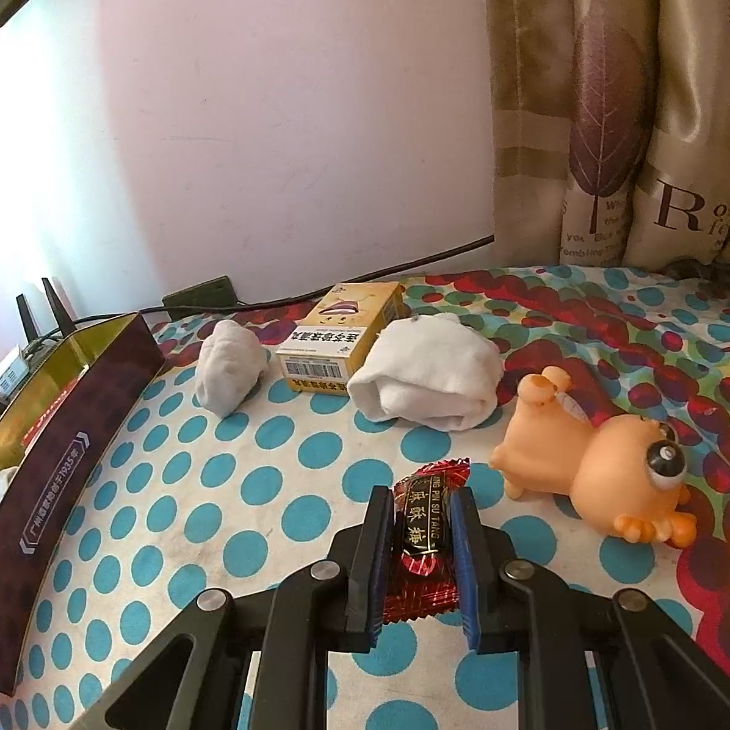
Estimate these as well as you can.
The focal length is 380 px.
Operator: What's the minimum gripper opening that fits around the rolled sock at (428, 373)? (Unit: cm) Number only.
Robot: 6.4
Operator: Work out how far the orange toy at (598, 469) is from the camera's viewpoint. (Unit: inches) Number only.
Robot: 4.4
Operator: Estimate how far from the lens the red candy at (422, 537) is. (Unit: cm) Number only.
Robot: 10.5
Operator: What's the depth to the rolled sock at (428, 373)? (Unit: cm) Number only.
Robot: 16.3
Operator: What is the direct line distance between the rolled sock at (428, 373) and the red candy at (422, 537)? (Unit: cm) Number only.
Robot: 7.8
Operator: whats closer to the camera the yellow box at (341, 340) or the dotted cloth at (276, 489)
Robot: dotted cloth
